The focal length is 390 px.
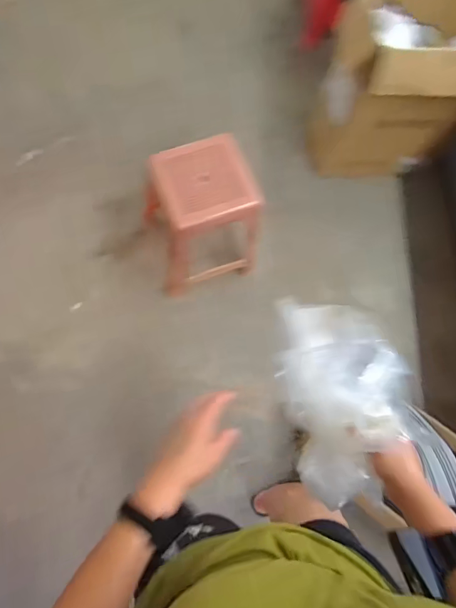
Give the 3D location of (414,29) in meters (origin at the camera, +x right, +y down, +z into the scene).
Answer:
(0.578, -0.856, 1.308)

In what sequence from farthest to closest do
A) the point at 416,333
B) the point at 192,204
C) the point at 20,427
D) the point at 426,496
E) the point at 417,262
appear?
the point at 417,262
the point at 416,333
the point at 20,427
the point at 192,204
the point at 426,496

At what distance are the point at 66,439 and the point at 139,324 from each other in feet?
1.735

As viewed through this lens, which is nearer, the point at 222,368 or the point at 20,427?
the point at 20,427

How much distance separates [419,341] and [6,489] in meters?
1.647

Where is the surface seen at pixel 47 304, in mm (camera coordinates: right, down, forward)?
(-709, 3, 1487)

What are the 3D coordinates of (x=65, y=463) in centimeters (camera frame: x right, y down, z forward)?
(-62.5, 61.3, 143.8)

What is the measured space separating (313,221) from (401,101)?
0.533 metres

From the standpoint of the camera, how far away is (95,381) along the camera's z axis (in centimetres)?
153.2

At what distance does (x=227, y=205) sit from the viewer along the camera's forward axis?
1.157m

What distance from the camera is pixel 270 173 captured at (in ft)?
5.190

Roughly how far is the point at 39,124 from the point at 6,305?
79.1 centimetres

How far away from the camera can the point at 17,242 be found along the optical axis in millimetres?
1476

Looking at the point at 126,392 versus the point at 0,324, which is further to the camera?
the point at 126,392

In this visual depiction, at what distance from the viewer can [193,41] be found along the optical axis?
164.9cm

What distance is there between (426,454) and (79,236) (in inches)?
56.84

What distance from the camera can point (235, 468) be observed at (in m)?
1.273

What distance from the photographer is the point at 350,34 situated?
1.380 metres

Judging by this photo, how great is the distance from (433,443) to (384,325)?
0.495 metres

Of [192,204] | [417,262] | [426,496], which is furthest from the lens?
[417,262]

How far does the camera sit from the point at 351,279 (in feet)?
5.215

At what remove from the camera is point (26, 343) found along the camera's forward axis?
1429mm

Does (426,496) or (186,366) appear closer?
(426,496)
